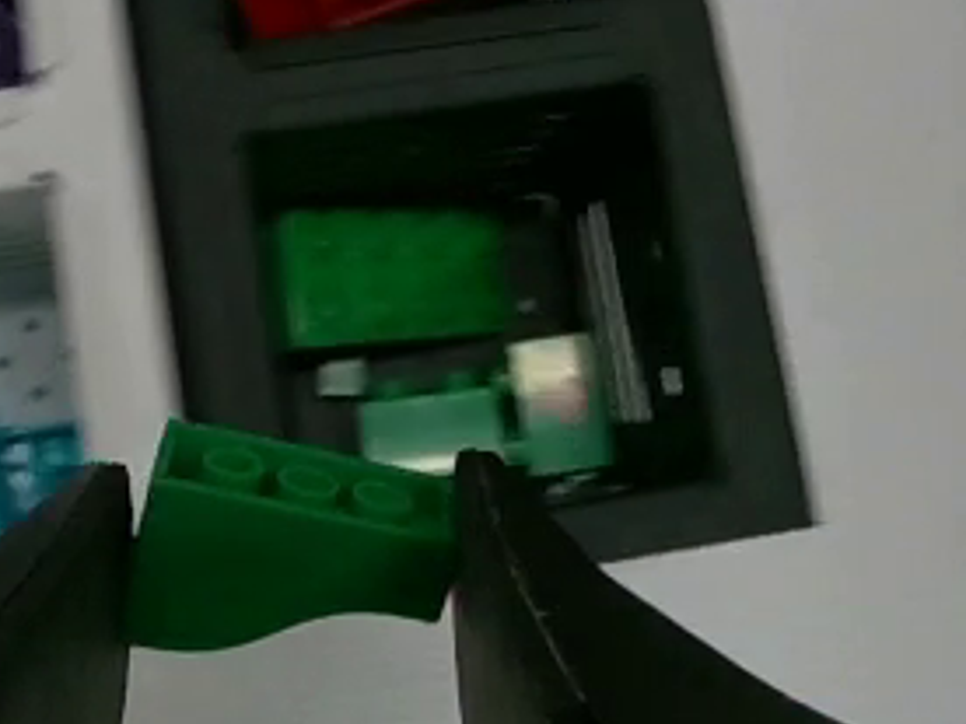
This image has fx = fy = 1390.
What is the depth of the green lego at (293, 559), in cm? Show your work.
True size ≈ 1.8 cm
Endpoints: (283, 626), (312, 450)
Size in the image = √((312 - 283)² + (626 - 450)²) = 178 px
Depth = focal length · true size / size in the image = 1390 · 1.8 / 178 = 14.1 cm
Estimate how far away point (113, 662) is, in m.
0.127
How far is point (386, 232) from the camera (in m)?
0.324
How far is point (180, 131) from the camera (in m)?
0.250
